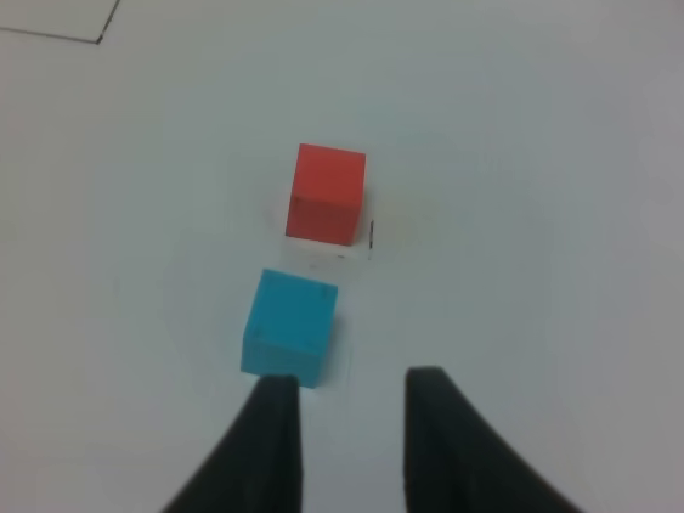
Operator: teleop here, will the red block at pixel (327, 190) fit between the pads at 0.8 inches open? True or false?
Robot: False.
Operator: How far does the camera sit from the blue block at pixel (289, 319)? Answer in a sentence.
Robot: The distance between the lens and the blue block at pixel (289, 319) is 0.361 metres.
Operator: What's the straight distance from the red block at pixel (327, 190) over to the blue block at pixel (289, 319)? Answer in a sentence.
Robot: The real-world distance between the red block at pixel (327, 190) and the blue block at pixel (289, 319) is approximately 0.083 metres.
